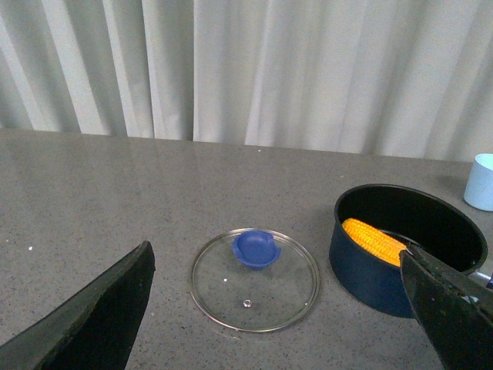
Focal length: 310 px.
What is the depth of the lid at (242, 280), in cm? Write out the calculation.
Real size: about 16.5 cm
Edge pixels: (191, 280), (319, 280)
Size in the image = 319 - 191 = 128 px
Depth = focal length * real size / size in the image = 310 * 16.5 / 128 = 40.0 cm
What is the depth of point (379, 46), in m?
0.59
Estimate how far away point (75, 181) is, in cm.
60.6
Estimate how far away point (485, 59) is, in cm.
58.9
